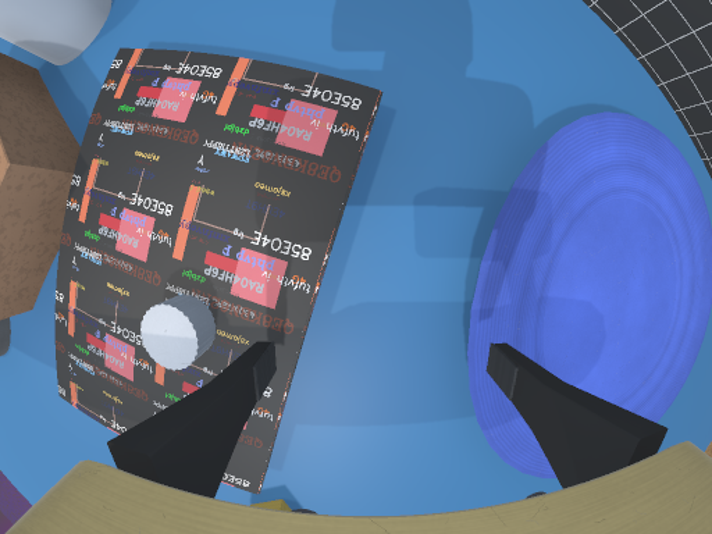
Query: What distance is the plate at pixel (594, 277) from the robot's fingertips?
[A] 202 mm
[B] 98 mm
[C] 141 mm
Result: [C] 141 mm
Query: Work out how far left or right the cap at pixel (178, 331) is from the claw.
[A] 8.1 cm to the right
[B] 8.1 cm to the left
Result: [B] 8.1 cm to the left
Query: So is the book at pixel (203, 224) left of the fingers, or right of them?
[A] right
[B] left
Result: [B] left
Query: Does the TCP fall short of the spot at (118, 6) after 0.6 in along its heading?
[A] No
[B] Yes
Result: [B] Yes
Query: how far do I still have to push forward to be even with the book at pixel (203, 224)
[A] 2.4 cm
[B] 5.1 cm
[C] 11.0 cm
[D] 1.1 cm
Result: [D] 1.1 cm
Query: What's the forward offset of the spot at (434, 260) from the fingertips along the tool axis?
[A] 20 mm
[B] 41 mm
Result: [B] 41 mm
